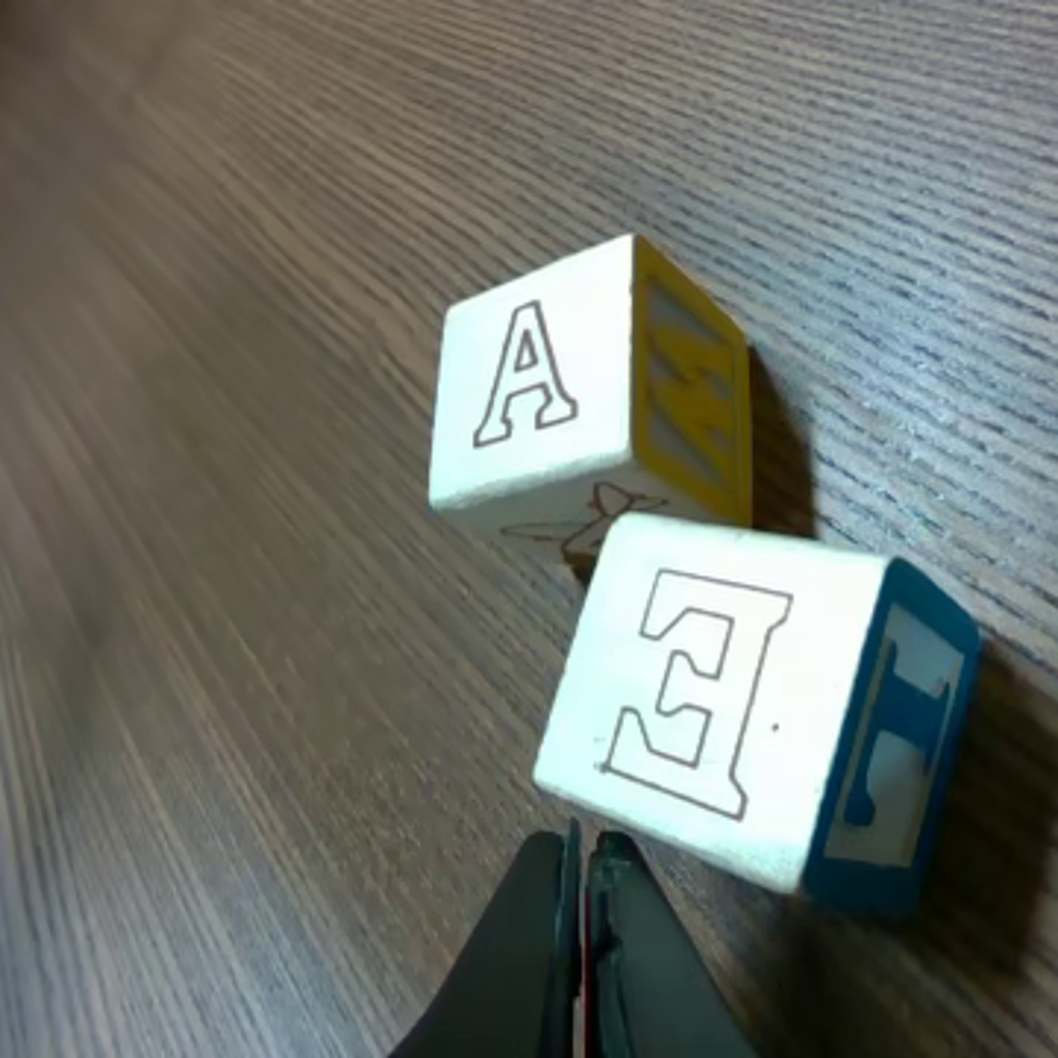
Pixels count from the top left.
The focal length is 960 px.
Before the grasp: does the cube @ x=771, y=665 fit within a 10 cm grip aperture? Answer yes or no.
Yes
